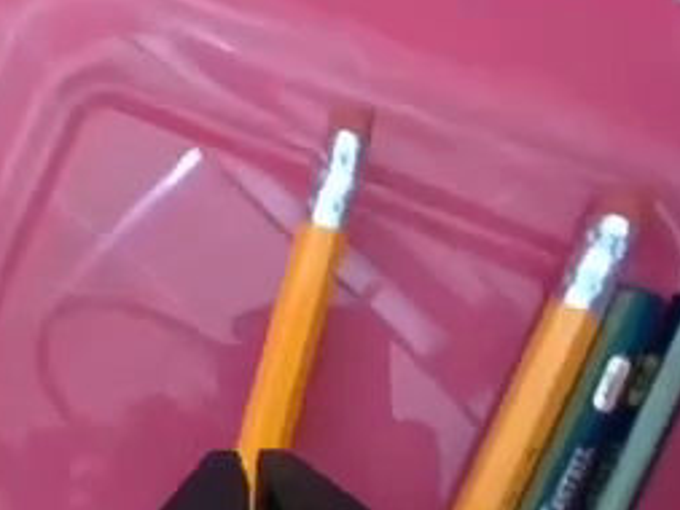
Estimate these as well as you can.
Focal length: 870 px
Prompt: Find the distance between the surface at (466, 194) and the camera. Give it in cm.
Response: It's about 14.2 centimetres away.

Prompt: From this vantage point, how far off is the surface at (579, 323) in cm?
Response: Approximately 12.9 centimetres.

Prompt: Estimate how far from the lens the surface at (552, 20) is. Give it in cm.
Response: Maybe 14.6 centimetres.

